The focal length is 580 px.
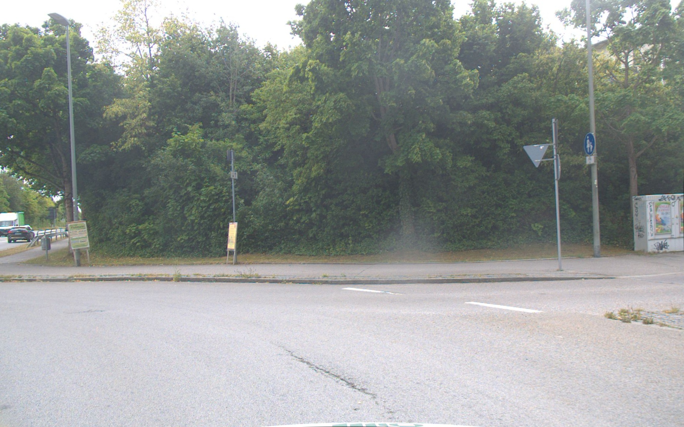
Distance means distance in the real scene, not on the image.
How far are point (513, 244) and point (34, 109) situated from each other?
60.3ft

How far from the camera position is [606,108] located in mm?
17902

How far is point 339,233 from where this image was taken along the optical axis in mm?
18519

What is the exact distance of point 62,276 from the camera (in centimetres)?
1692

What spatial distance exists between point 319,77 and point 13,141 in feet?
57.7

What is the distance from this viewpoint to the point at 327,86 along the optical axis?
14916 mm

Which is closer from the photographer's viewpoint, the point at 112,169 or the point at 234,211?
the point at 234,211

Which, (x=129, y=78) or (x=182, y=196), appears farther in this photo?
(x=129, y=78)

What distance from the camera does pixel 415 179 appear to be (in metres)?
17.9

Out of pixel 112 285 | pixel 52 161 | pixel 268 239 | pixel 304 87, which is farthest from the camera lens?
pixel 52 161

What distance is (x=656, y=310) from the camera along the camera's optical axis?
26.6ft

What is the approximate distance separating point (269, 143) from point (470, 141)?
23.4 feet

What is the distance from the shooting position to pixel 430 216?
58.1 ft

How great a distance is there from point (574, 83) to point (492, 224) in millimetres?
7141

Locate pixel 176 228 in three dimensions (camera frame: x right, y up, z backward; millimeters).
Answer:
(-6257, -646, -21006)

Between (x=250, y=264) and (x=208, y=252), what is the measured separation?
3751 millimetres

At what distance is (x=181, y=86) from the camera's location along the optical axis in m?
22.4

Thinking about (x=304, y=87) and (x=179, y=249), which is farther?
(x=179, y=249)

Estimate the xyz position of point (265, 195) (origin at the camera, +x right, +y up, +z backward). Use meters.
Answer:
(-2.84, 0.46, -19.81)

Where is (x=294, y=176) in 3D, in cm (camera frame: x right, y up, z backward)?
(-175, 107, -1911)

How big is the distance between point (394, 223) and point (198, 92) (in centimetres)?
1084

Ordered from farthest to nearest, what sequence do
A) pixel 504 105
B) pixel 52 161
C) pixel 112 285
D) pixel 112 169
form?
pixel 52 161 → pixel 112 169 → pixel 504 105 → pixel 112 285

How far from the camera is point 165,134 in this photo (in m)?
24.1
